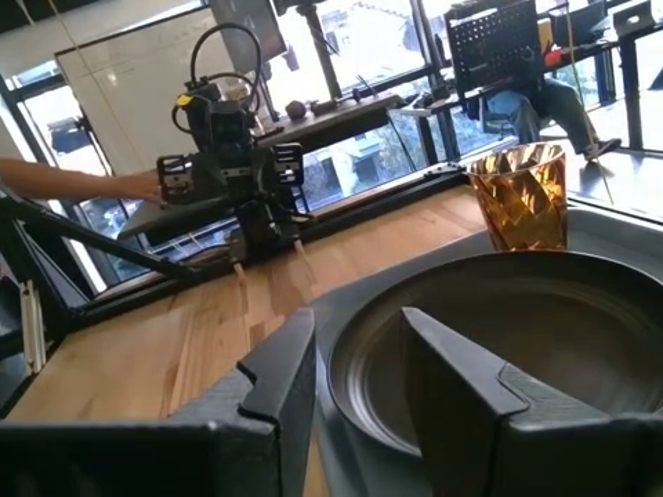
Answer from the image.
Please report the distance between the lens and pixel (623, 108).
309.2 cm

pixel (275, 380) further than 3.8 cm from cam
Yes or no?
yes

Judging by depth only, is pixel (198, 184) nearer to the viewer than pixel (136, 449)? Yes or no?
no

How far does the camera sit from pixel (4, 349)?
73.8 cm

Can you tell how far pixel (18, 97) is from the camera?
313.3 cm

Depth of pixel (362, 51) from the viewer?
340.4 cm

